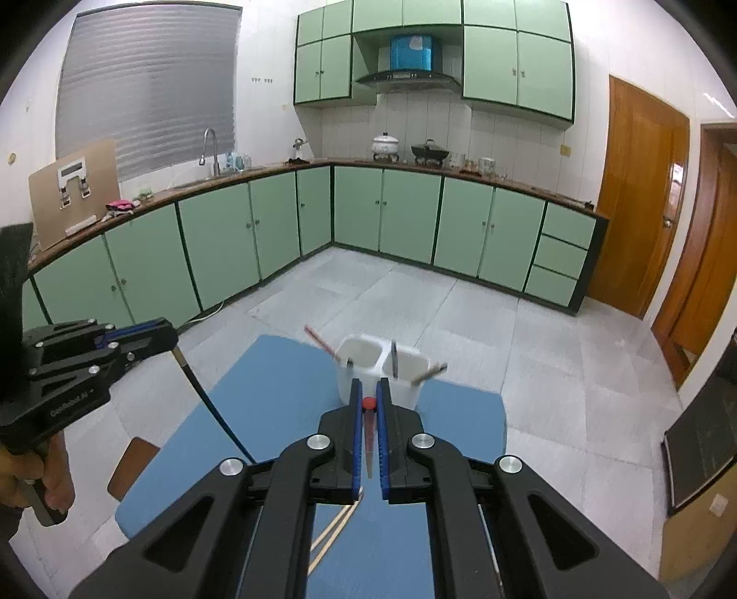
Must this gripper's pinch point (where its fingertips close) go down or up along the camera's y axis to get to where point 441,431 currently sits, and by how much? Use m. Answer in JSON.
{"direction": "down", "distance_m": 0.178}

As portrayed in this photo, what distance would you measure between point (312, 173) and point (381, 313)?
4.053 ft

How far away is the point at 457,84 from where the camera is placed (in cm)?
149.8

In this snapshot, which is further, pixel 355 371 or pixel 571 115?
pixel 571 115

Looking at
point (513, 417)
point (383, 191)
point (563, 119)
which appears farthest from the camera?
point (383, 191)

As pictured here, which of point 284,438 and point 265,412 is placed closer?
point 284,438

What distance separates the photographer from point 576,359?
1353 millimetres

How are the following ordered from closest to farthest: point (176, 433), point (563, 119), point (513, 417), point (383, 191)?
point (176, 433) < point (513, 417) < point (563, 119) < point (383, 191)

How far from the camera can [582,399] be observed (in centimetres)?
110.1

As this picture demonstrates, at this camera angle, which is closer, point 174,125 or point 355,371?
point 355,371

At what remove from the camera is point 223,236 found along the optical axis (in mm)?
1479

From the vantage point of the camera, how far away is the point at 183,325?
56.28 inches

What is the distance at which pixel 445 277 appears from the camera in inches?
83.25

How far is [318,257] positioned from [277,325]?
95.7 centimetres

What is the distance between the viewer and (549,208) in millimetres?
1480

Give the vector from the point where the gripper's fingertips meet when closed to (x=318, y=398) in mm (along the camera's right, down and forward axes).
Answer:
(-100, 129, 401)

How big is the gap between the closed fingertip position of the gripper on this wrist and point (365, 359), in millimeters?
379

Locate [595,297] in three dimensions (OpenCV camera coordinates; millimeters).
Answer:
(2076, -147, 1972)

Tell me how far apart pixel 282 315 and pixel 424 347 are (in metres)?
0.839

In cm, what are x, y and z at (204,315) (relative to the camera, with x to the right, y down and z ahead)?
(-103.0, 1.2, 156.0)

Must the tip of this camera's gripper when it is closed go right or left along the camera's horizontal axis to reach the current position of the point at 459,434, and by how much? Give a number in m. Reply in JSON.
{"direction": "right", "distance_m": 0.166}

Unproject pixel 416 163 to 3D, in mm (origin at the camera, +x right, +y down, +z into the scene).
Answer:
(379, -1211, 2034)

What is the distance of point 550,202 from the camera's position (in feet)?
4.781

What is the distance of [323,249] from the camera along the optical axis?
2.494 m

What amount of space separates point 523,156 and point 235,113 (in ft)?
7.659

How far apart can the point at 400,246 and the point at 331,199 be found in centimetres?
73.2

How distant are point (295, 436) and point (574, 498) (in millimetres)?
1072
